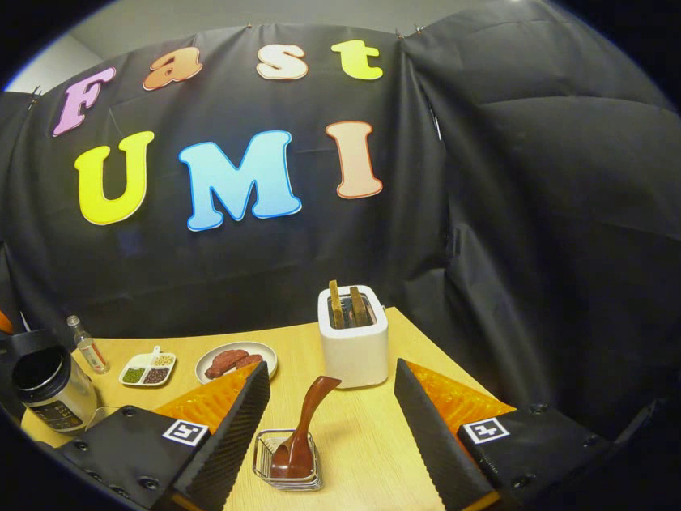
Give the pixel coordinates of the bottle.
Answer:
(87,344)

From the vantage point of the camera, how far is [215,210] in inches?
27.28

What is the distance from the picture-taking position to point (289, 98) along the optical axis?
0.709m

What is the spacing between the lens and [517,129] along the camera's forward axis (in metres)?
0.539

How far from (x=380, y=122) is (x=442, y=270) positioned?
0.651 meters

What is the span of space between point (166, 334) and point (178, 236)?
37.2 centimetres

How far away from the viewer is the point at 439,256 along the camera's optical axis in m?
0.883

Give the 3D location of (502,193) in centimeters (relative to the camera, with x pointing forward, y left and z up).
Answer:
(66.3, -49.9, 21.7)

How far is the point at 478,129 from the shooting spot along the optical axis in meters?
0.673

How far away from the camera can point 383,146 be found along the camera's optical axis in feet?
2.756

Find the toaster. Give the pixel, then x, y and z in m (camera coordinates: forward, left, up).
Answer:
[352,346], at (0.416, -0.022, -0.174)

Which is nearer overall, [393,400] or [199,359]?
[393,400]

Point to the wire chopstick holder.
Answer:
(287, 470)

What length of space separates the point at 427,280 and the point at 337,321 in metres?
0.558

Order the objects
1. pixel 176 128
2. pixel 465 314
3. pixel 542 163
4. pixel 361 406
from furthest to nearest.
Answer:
pixel 465 314 > pixel 176 128 > pixel 542 163 > pixel 361 406

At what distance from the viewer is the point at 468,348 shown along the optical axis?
77.0 centimetres

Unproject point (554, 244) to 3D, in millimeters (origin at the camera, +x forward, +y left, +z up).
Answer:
(525, -582, 35)

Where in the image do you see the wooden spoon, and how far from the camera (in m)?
(303, 431), 0.237 m

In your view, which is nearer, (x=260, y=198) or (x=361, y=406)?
(x=361, y=406)

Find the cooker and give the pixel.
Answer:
(50,382)

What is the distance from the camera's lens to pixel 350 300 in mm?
530

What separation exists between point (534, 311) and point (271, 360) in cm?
73.8
